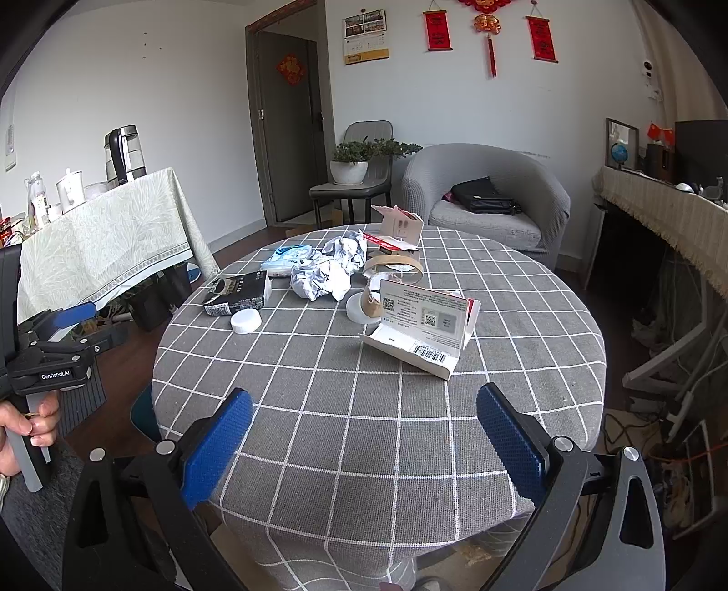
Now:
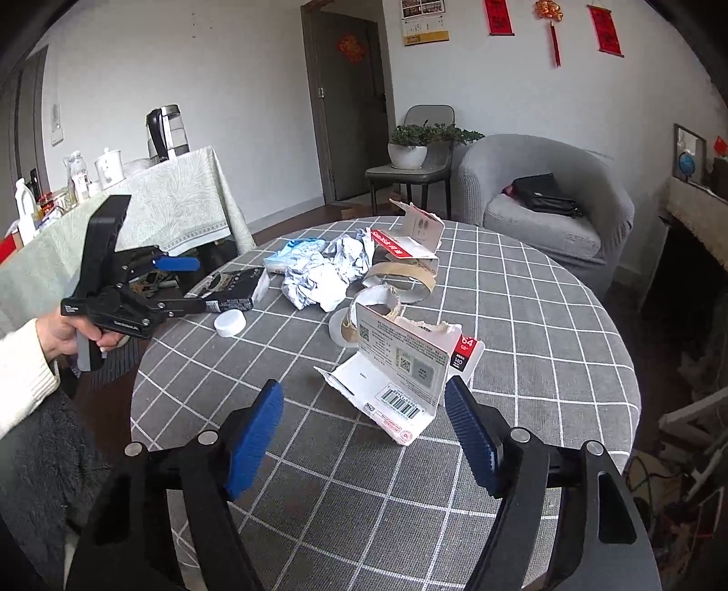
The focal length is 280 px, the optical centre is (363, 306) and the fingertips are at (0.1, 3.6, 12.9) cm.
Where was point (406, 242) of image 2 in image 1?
[391, 239]
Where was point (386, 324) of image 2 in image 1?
[412, 290]
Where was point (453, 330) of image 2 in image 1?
[454, 295]
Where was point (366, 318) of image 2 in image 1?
[391, 290]
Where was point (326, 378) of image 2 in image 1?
[367, 341]
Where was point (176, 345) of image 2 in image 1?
[191, 349]
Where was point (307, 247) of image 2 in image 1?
[297, 252]
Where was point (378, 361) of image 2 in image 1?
[402, 326]
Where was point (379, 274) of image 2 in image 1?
[378, 264]
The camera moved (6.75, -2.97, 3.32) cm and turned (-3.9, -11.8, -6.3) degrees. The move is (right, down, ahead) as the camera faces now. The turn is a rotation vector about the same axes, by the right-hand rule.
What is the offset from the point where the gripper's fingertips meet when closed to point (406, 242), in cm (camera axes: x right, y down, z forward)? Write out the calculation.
In image 1: (391, 239)
Lens distortion: small
With the camera's turn undone = (391, 239) rotated by (3.9, 11.8, 6.3) degrees = (461, 222)
Disparity in x = 461 - 406 = 55 px
Pixels from centre = 461 - 363 = 98 px
Depth = (focal length · move right - pixels from centre · move ahead) / disparity = (280 · 6.75 - 98 · 3.32) / 55 = (1890 - 325.36) / 55 = 1564.64 / 55 = 28.4 cm
Right of the camera ≈ 4.5 cm
Down from the camera ≈ -6.7 cm
From the fingertips = (right, down, depth) - fingertips = (4.5, -6.7, 28.4) - (0.1, 3.6, 12.9) = (4.4, -10.3, 15.5) cm
If I closed now, would that point be between the fingertips? no
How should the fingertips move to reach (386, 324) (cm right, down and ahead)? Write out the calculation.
In image 1: (412, 290)
Lens distortion: small
With the camera's turn undone = (412, 290) rotated by (3.9, 11.8, 6.3) degrees = (478, 278)
Disparity in x = 478 - 386 = 92 px
Pixels from centre = 478 - 363 = 115 px
Depth = (focal length · move right - pixels from centre · move ahead) / disparity = (280 · 6.75 - 115 · 3.32) / 92 = (1890 - 381.8) / 92 = 1508.2 / 92 = 16.4 cm
Right of the camera = (x - centre x) · depth / focal length = (386 - 363) · 16.4 / 280 = 1.3 cm
Down from the camera = (y - centre y) · depth / focal length = (324 - 306) · 16.4 / 280 = 1.1 cm
From the fingertips = (right, down, depth) - fingertips = (1.3, 1.1, 16.4) - (0.1, 3.6, 12.9) = (1.2, -2.5, 3.5) cm
If I closed now, would that point be between the fingertips? no
